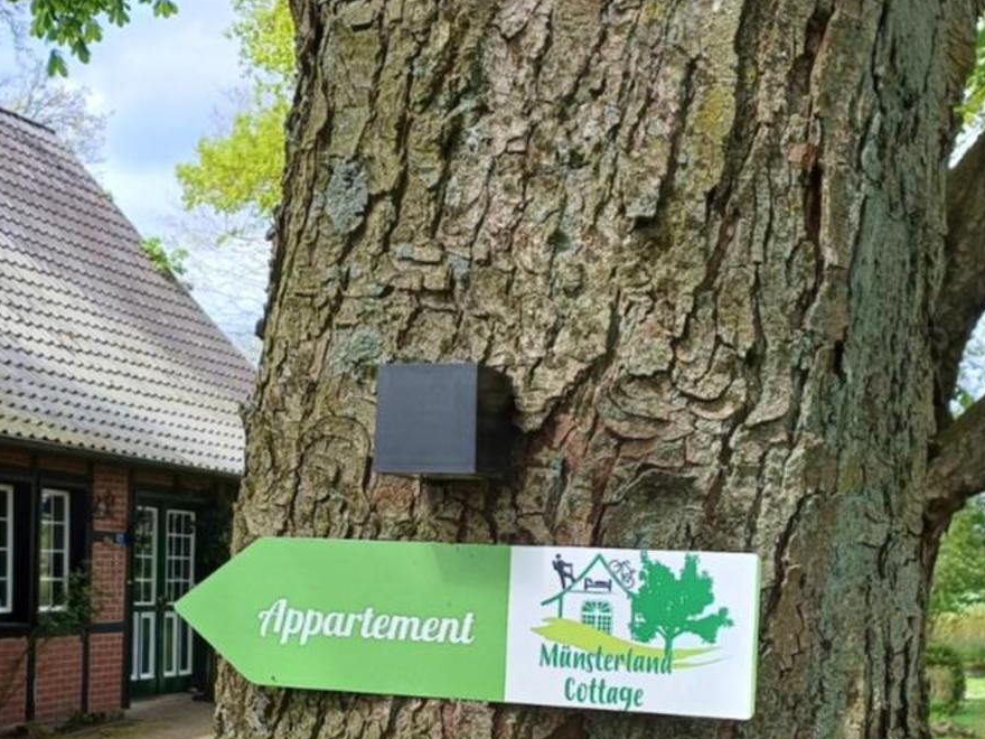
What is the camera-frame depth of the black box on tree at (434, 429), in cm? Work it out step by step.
Opposite edges: (373, 426), (513, 427)
True size across the line of sight ≈ 14.6 cm
Size in pixels = √((513 − 373)² + (427 − 426)²) = 140 px
Focal length ≈ 1540 px
Distance from the camera = focal length × true size / size in pixels = 1540 × 14.6 / 140 = 160.6 cm
